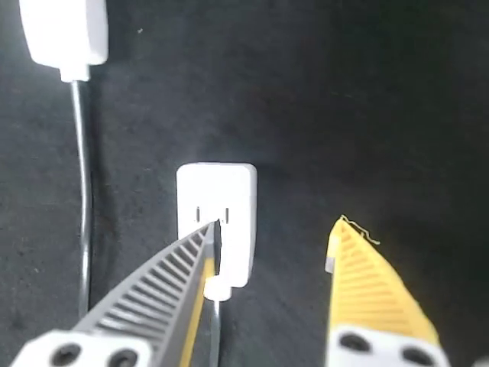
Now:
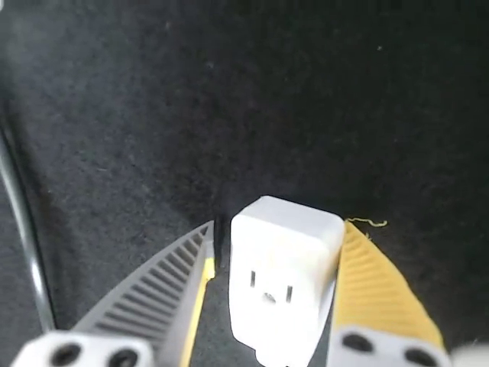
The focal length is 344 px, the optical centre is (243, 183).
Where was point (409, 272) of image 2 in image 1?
hidden
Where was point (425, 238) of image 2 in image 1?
[389, 242]
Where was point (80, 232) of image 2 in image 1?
[123, 217]
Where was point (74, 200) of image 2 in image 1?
[124, 192]
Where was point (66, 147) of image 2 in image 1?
[125, 153]
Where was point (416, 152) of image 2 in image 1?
[374, 168]
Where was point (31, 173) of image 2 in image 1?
[99, 170]
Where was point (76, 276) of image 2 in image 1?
[114, 255]
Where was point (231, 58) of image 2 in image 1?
[242, 96]
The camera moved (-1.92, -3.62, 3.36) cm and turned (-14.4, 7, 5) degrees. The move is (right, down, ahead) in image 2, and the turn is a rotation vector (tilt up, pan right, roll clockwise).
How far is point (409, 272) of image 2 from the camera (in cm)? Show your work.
Same point in image 1: hidden, so can't triangulate
Depth by eye ≈ 12.3 cm
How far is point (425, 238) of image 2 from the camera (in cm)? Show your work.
Same point in image 1: (389, 242)
Lens distortion: small
With the camera's turn undone = (389, 242) rotated by (14.4, -7, -5) degrees = (341, 144)
Shift in y = 144 − 238 = -94 px
Pixels from centre = 144 − 183 = -39 px
Depth = (focal length × move down − pixels from centre × move ahead) / shift = (344 × (-3.62) − (-39) × 3.36) / (-94) = (-1245.28 − (-131.04)) / (-94) = -1114.24 / (-94) = 11.9 cm
